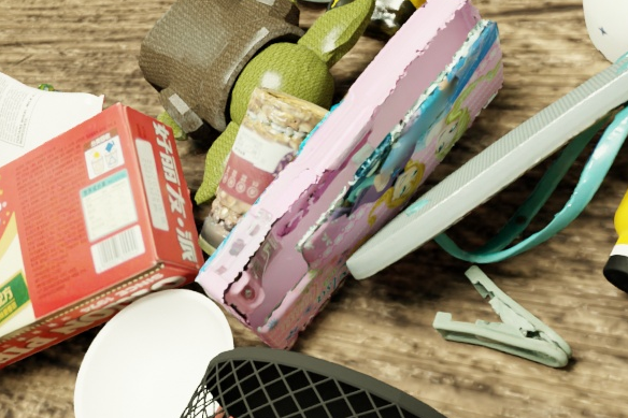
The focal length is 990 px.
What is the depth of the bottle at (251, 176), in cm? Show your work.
Opposite edges: (314, 103), (204, 251)
Real size: about 11.4 cm
Size in pixels = sqrt((314 - 204)^2 + (251 - 103)^2) = 184 px
Depth = focal length * real size / size in pixels = 990 * 11.4 / 184 = 61.3 cm
